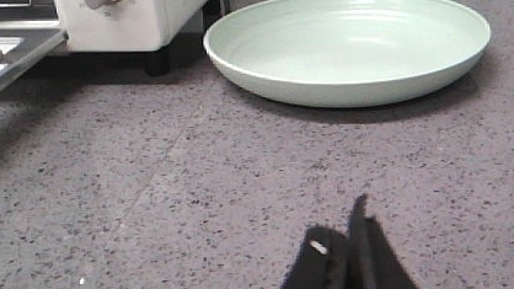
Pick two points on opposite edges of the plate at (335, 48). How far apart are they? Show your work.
Physical span ≈ 18.4 cm
Edges: (205, 48), (483, 48)
Span in pixels = 483 - 205 = 278 px
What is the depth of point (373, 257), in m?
0.097
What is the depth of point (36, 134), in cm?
35.8
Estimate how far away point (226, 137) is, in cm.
34.6
